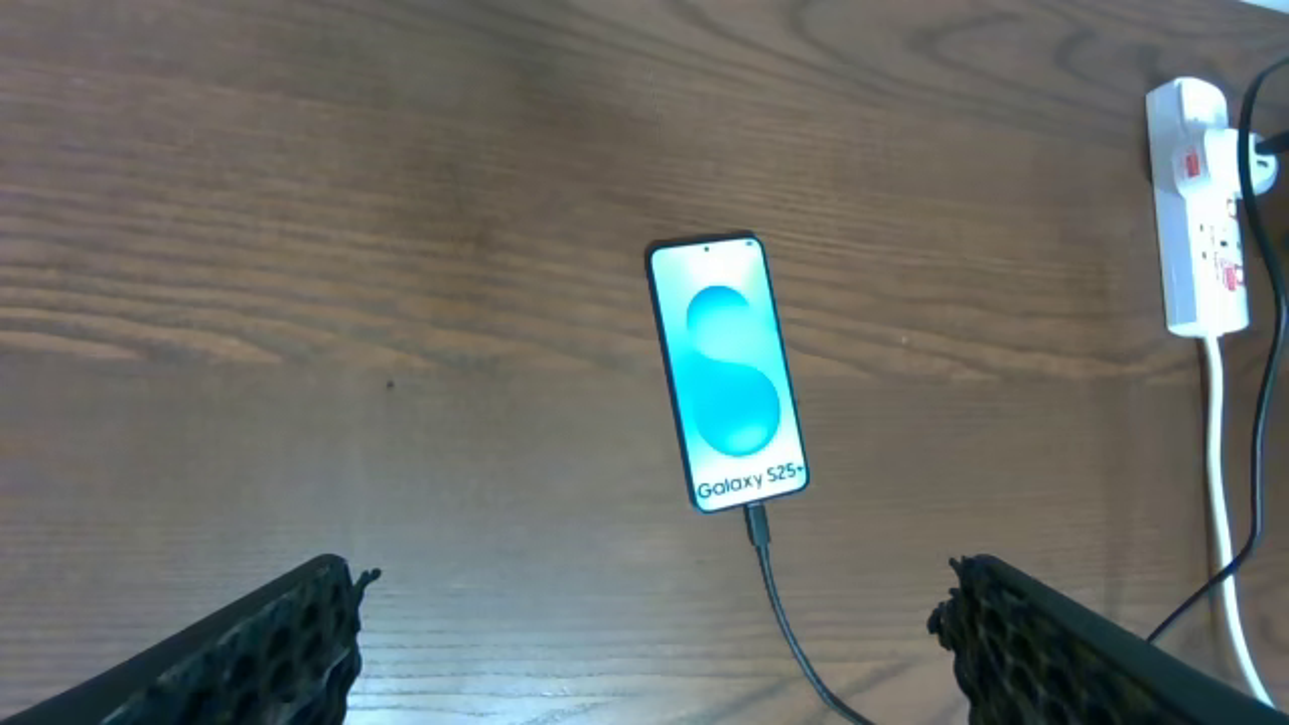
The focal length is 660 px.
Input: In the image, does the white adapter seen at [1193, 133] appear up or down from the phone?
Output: Up.
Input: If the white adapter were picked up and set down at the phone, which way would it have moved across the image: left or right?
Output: Left.
